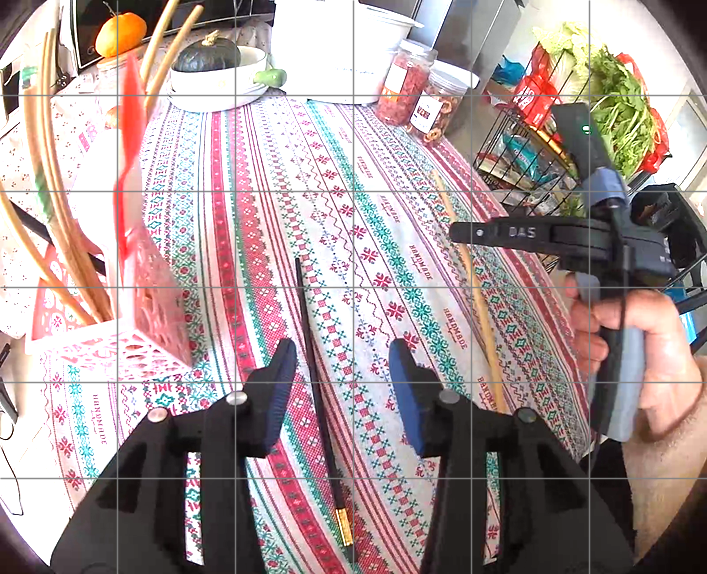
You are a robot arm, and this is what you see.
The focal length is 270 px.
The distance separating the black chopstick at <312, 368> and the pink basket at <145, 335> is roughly 115 millimetres.
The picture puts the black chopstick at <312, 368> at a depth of 183 millimetres.
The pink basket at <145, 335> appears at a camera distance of 97 millimetres.
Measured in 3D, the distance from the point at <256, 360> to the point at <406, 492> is 146 millimetres.
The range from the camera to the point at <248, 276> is 209 millimetres.
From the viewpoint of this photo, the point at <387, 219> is 270 millimetres away.
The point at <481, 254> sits 278 millimetres from the camera.
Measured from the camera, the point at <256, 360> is 178 millimetres away.
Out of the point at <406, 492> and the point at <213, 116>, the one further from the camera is the point at <213, 116>.
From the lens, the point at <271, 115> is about 332 millimetres away.
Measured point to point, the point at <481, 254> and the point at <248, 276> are 244 millimetres apart.
